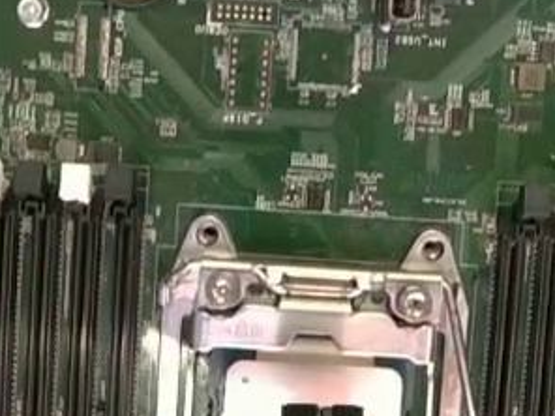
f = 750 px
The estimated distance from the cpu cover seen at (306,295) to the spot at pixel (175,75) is 6 centimetres.
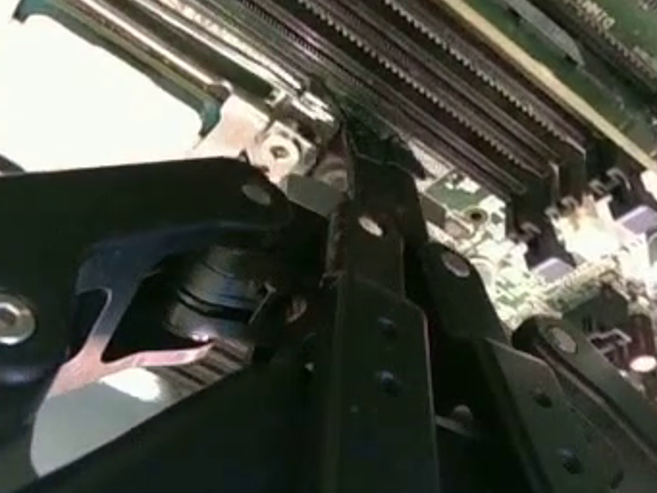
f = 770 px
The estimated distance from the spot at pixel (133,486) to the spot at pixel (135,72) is 10 centimetres.
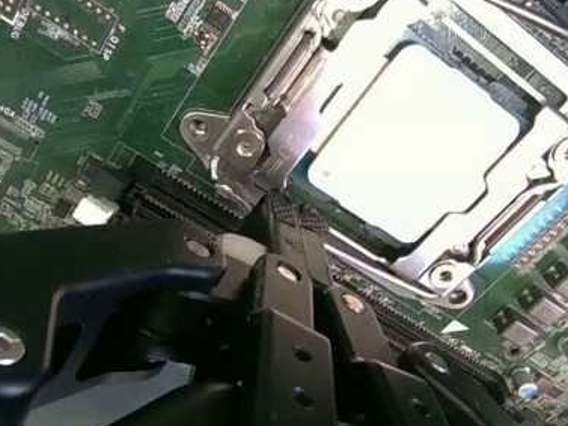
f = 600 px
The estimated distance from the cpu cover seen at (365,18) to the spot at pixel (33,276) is 10 centimetres.
